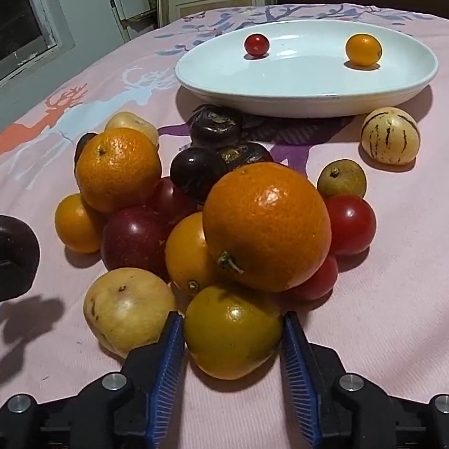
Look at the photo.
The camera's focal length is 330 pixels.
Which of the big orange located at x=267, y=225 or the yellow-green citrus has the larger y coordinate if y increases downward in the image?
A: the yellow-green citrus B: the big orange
A
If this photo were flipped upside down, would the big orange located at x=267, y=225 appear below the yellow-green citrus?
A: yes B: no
A
